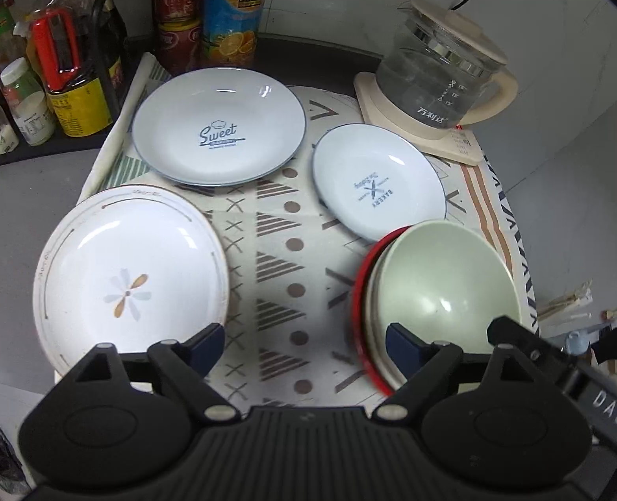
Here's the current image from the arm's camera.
| the smaller bakery plate at pixel (378, 183) camera range | 0.348 meters |
| distance camera to the red bowl at pixel (358, 309) | 0.202 meters |
| distance from the smaller bakery plate at pixel (378, 183) to the patterned cloth at pixel (278, 246) | 0.152 meters |
| camera range to the patterned cloth at pixel (278, 246) | 0.288 meters |
| viewer distance to the white flower plate at pixel (127, 278) | 0.235 meters |
| distance from camera to the spot at (102, 402) | 0.052 meters |
| Distance (the spot at (249, 298), the pale green bowl at pixel (443, 278)) | 0.184 meters |
